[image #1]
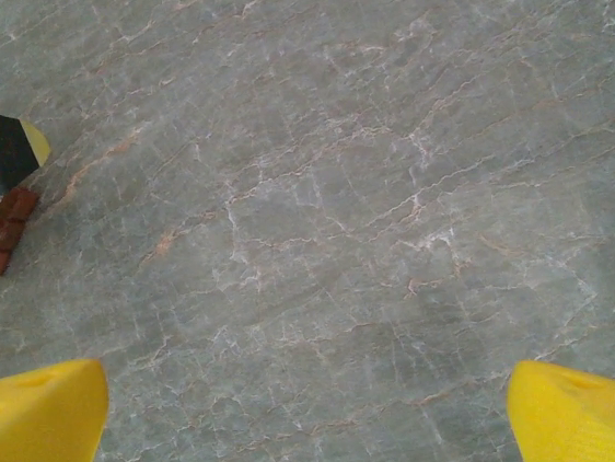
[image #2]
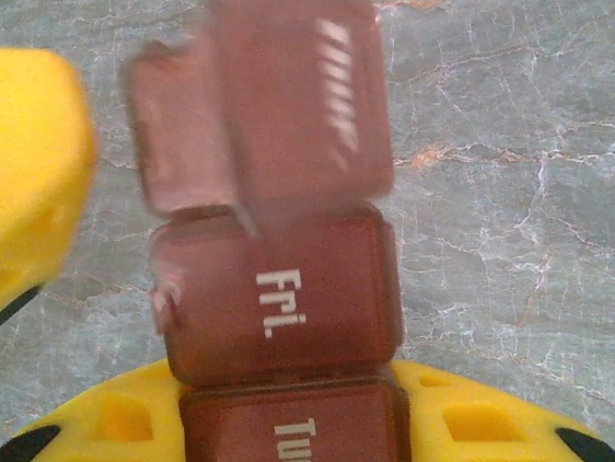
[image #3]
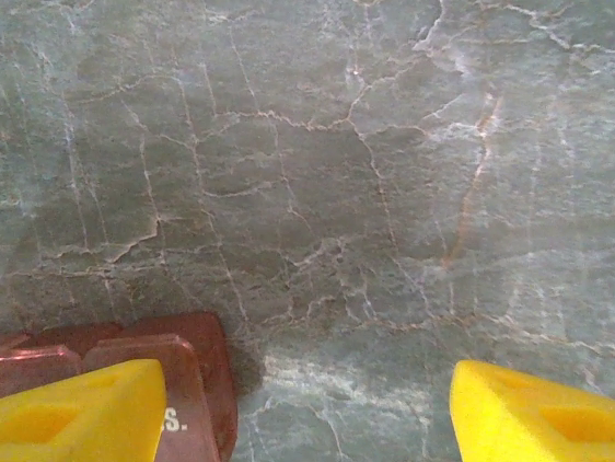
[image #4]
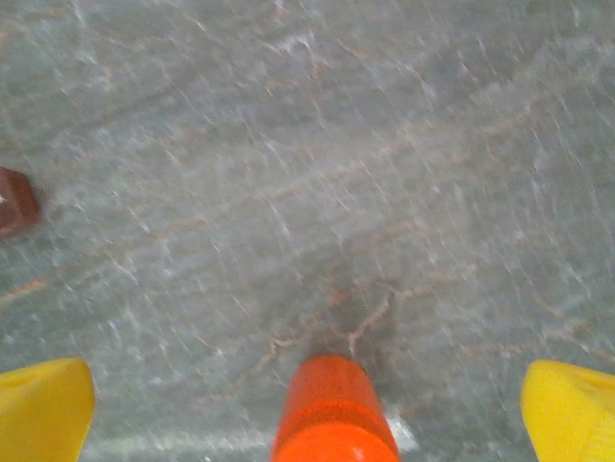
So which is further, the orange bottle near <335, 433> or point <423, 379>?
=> Point <423, 379>
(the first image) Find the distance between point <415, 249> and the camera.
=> About 28.4 centimetres
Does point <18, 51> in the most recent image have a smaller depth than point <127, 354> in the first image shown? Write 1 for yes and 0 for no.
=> 1
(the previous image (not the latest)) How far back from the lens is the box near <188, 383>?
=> About 9.7 centimetres
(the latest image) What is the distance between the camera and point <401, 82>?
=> About 26.9 centimetres
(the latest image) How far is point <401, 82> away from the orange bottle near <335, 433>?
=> About 20.8 centimetres
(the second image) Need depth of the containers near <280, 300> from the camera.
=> About 7.0 centimetres
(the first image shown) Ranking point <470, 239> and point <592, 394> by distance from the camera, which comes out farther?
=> Point <470, 239>
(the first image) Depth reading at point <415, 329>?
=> About 27.7 centimetres
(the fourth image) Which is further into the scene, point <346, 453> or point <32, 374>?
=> Point <346, 453>
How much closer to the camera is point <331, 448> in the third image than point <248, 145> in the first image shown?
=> 21.0 centimetres
